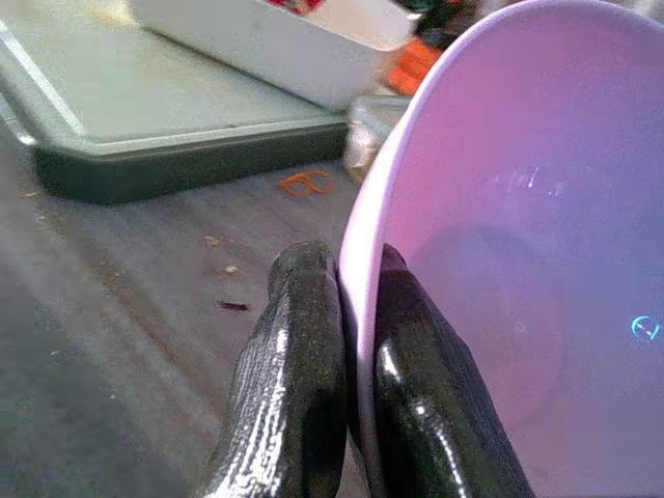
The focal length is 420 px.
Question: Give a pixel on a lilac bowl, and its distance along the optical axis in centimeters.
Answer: (518, 238), 14.6 cm

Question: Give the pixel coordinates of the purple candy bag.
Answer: purple candy bag not visible

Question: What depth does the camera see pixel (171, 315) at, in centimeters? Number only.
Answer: 16.5

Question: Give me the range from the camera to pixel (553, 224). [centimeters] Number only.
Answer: 14.8

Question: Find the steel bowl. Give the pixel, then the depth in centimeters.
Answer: not visible

